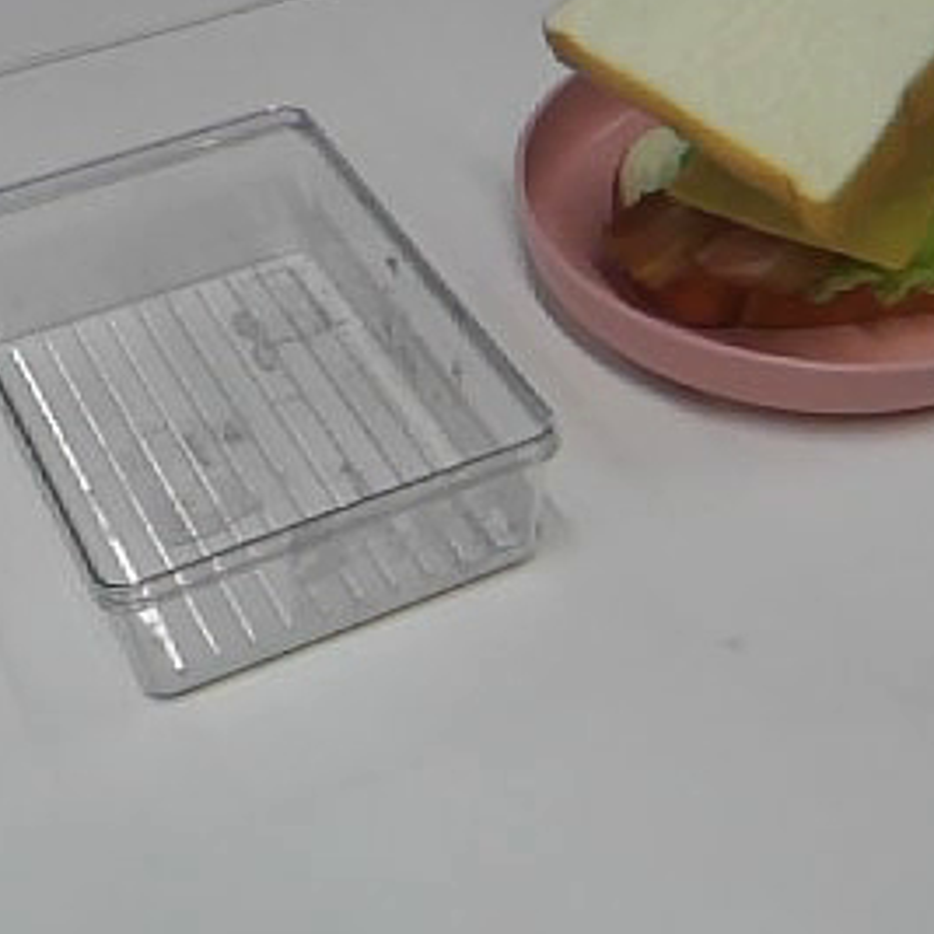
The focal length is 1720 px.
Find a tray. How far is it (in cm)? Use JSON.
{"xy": [281, 442], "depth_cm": 54.0}
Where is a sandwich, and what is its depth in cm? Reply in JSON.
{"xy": [816, 180], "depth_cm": 46.9}
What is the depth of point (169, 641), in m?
0.462
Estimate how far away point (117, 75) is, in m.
0.687
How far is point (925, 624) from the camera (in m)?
0.479
